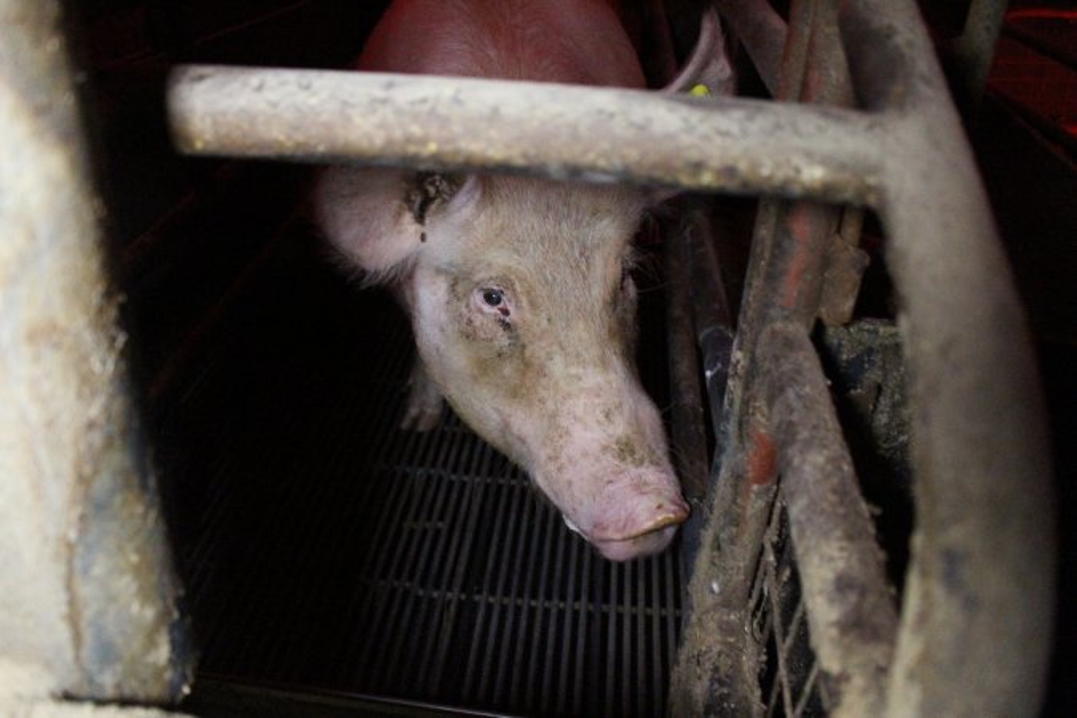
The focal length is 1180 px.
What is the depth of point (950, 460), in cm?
55.5
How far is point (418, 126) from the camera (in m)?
0.60
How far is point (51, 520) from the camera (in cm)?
60.7
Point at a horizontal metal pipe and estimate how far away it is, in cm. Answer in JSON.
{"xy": [525, 130], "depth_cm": 59.6}
